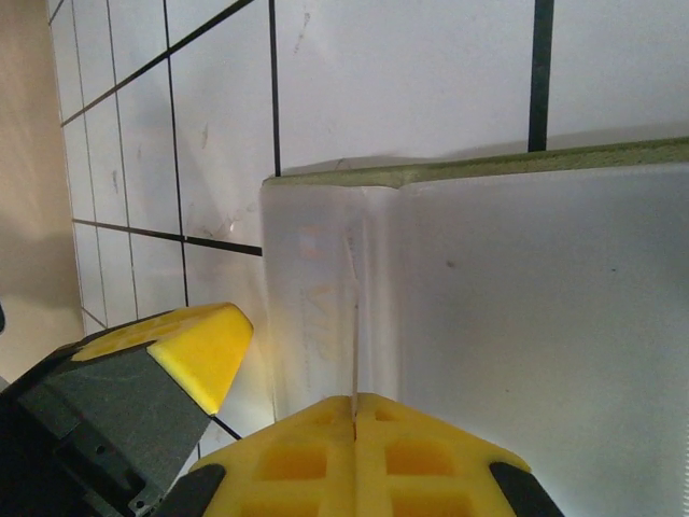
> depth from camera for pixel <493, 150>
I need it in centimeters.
Roughly 9.8 centimeters from the viewpoint.
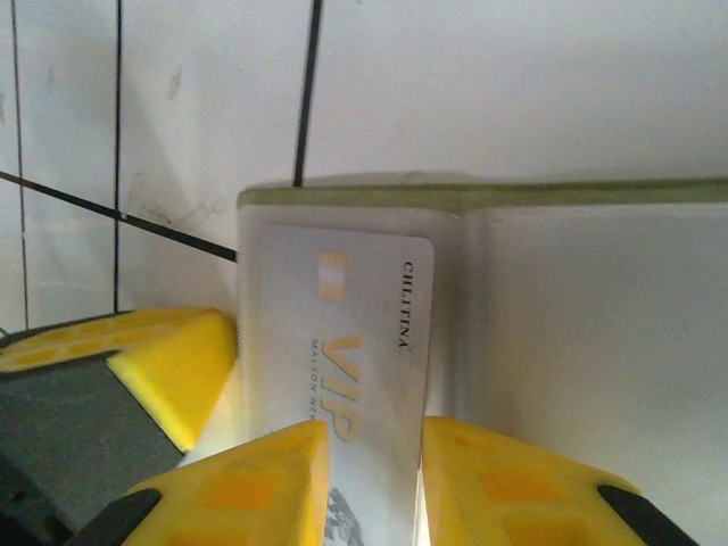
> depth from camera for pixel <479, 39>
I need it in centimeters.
Roughly 9.3 centimeters from the viewpoint.
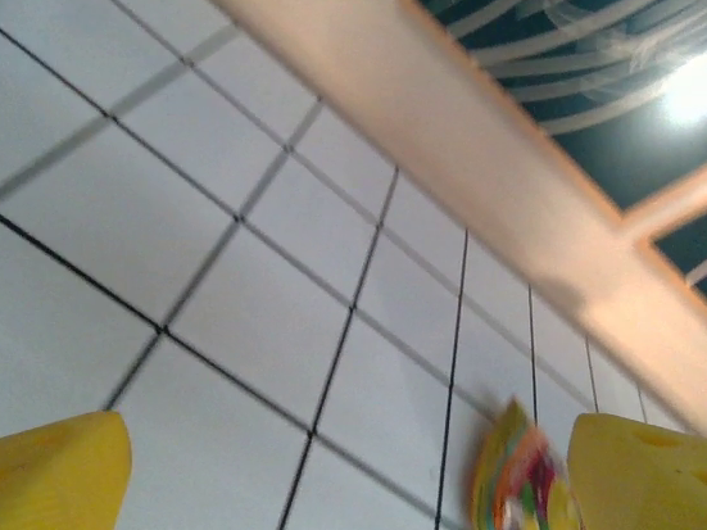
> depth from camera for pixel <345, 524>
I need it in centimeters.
Roughly 26.6 centimeters from the viewpoint.
